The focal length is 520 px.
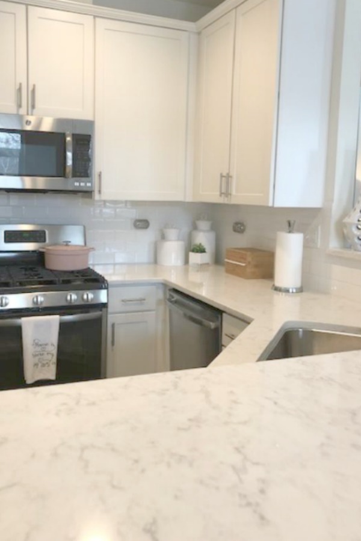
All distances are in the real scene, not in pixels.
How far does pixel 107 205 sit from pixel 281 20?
154 cm

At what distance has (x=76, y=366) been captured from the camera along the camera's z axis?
2639 mm

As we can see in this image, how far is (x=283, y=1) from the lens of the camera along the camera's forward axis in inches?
93.2

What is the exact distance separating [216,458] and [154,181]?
8.51 feet

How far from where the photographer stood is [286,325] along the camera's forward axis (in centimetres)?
195

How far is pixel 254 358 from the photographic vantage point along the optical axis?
5.05ft

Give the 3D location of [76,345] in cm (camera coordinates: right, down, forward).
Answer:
(-52, 38, 262)

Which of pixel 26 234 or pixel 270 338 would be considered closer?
pixel 270 338

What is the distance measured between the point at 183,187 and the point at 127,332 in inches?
39.6

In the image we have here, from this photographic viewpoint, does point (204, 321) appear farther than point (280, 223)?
No

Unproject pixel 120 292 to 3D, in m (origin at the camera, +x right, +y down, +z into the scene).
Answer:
(-0.33, 0.12, 2.86)

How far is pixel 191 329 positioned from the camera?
2.62m

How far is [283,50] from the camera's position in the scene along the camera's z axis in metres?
2.40

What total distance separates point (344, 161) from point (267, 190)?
407 millimetres

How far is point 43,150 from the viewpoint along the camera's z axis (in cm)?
287

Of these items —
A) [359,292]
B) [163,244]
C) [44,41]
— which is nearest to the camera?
[359,292]

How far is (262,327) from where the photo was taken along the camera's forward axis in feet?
6.22

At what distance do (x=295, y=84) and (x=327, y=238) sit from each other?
752mm

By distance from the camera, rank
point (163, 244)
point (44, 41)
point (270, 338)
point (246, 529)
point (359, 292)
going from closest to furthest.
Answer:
point (246, 529), point (270, 338), point (359, 292), point (44, 41), point (163, 244)

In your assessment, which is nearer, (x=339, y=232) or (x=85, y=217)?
(x=339, y=232)

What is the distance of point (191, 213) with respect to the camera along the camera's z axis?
12.0 ft

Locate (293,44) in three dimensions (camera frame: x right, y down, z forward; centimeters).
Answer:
(52, -105, 241)

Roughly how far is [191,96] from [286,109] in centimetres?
95
